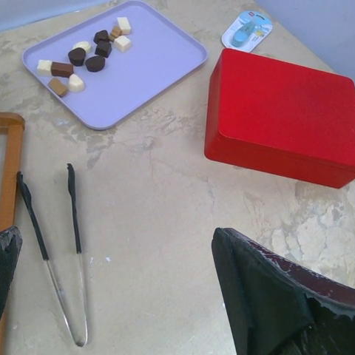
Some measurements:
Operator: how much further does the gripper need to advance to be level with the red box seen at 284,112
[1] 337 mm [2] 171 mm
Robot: 1
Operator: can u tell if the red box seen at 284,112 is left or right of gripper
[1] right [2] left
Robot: 1
